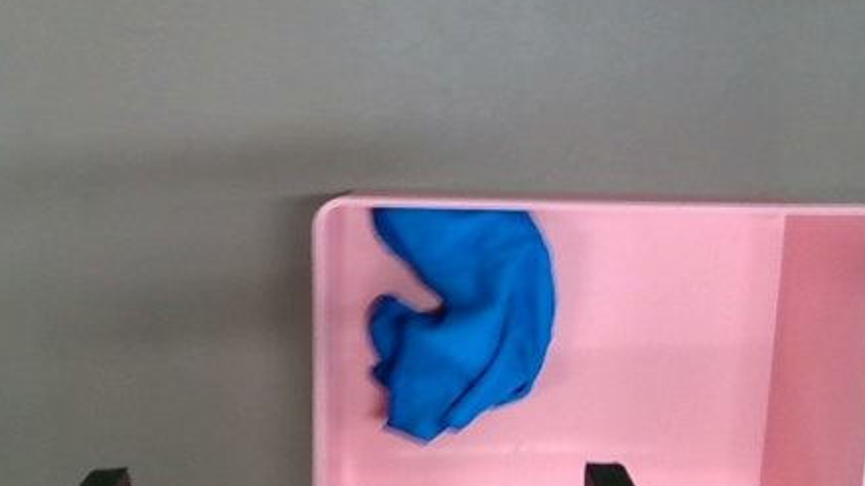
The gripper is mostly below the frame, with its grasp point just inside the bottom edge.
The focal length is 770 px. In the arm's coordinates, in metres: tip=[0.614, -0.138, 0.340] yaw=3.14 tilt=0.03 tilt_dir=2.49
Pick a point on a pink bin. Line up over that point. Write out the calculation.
Pink bin: pixel (713, 364)
Where the gripper would land: (374, 223)
Error right in the picture ~ 0.232 m
Error up in the picture ~ -0.106 m
Picture right, in the arm's axes = (cos(yaw), sin(yaw)) = (cos(3.14), sin(3.14)) = (-1.000, 0.002)
Picture up, in the arm's axes = (-sin(yaw), cos(yaw)) = (-0.002, -1.000)
Move = error right * picture right + error up * picture up = 0.232 * (-1.000, 0.002) + (-0.106) * (-0.002, -1.000) = (-0.232, 0.106) m
Goal = tip + move = (0.614, -0.138) + (-0.232, 0.106) = (0.382, -0.032) m
Length of the move = sqrt((-0.232)**2 + 0.106**2) = 0.255 m
Lined up before the move (within 0.02 m)? 0.255 >= 0.02, so no
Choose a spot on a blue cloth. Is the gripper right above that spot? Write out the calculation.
Blue cloth: pixel (469, 356)
Where the gripper would land: (374, 223)
Error right in the picture ~ 0.056 m
Error up in the picture ~ -0.078 m
Picture right, in the arm's axes = (cos(yaw), sin(yaw)) = (cos(3.14), sin(3.14)) = (-1.000, 0.002)
Picture up, in the arm's axes = (-sin(yaw), cos(yaw)) = (-0.002, -1.000)
Move = error right * picture right + error up * picture up = 0.056 * (-1.000, 0.002) + (-0.078) * (-0.002, -1.000) = (-0.056, 0.078) m
Goal = tip + move = (0.614, -0.138) + (-0.056, 0.078) = (0.558, -0.060) m
Length of the move = sqrt((-0.056)**2 + 0.078**2) = 0.096 m
Lined up (within 0.02 m)? 0.096 >= 0.02, so no
